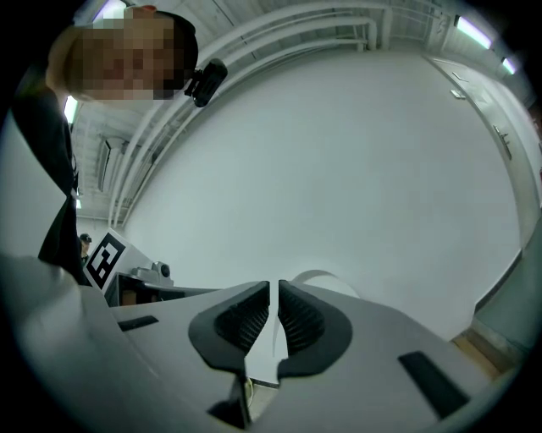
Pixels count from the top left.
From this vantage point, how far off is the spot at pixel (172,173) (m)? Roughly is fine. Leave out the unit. 1.15
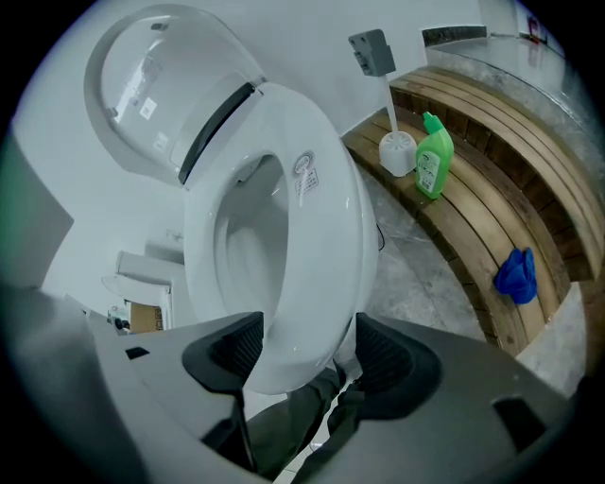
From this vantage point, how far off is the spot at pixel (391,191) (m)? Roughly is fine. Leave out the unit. 0.45
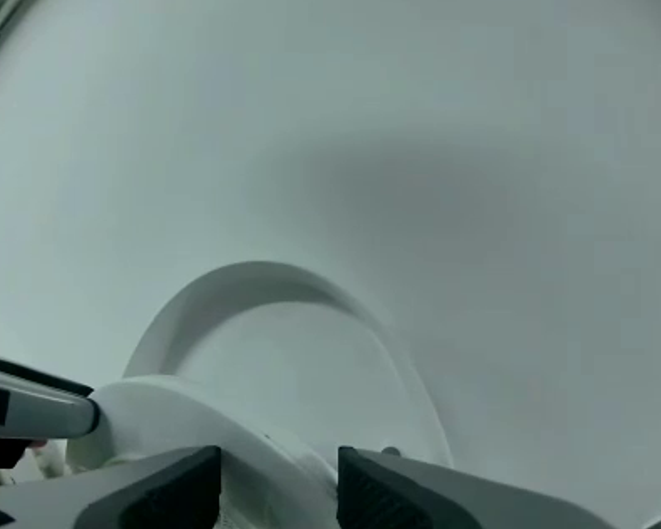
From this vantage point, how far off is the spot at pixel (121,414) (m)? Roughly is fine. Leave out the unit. 0.09
